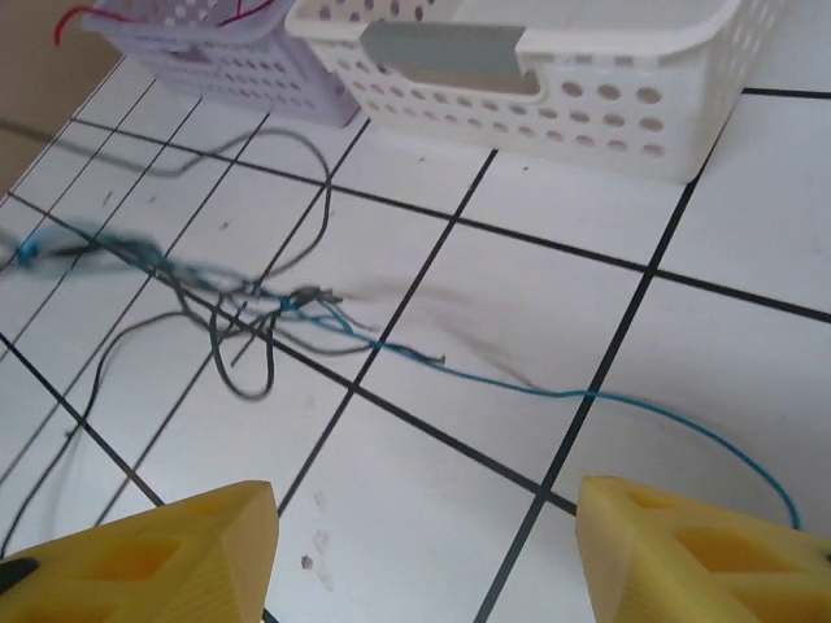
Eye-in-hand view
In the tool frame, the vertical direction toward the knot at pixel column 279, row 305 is down.
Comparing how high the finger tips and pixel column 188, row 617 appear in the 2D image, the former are higher.
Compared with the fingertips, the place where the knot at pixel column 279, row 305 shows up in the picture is higher.
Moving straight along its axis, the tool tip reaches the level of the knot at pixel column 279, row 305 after 19.4 cm.
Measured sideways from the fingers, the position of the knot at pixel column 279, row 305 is 7.9 cm left.
